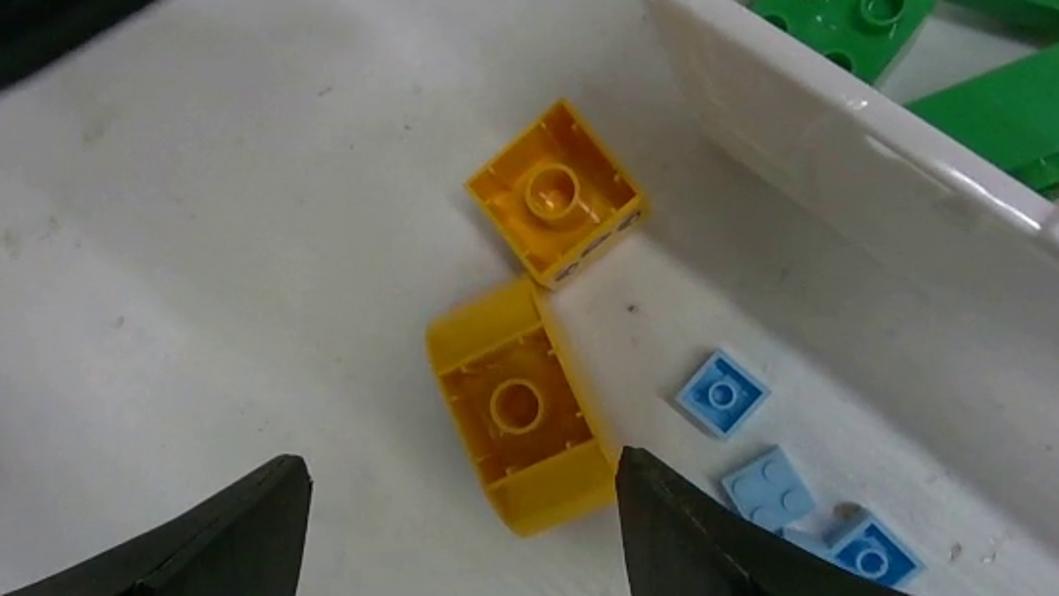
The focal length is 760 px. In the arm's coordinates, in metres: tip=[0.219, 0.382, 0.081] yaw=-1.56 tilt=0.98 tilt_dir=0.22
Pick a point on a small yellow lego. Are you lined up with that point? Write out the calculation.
Small yellow lego: pixel (537, 445)
Spot straight below the gripper: (509, 462)
Error right in the image ≈ 0.006 m
Error up in the image ≈ 0.004 m
Image right, in the arm's axes = (cos(yaw), sin(yaw)) = (cos(-1.56), sin(-1.56)) = (0.011, -1.000)
Image up, in the arm's axes = (-sin(yaw), cos(yaw)) = (1.000, 0.011)
Move = error right * image right + error up * image up = 0.006 * (0.011, -1.000) + 0.004 * (1.000, 0.011) = (0.004, -0.006) m
New position = tip + move = (0.219, 0.382) + (0.004, -0.006) = (0.223, 0.376) m
Length of the move = sqrt(0.004^2 + (-0.006)^2) = 0.007 m
Lined up (within 0.02 m)? 0.007 < 0.02, so yes
